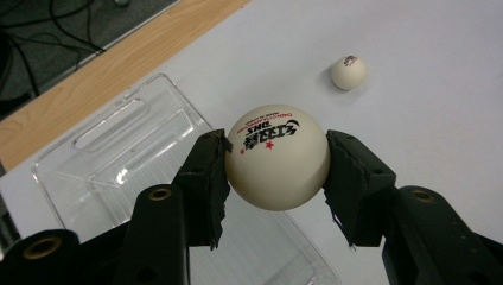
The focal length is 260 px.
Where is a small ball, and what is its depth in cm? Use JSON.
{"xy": [348, 73], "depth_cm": 29.4}
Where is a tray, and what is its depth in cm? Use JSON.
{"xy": [112, 172], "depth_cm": 31.0}
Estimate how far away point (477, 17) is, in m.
0.345
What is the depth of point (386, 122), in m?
0.309
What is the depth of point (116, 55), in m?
0.390
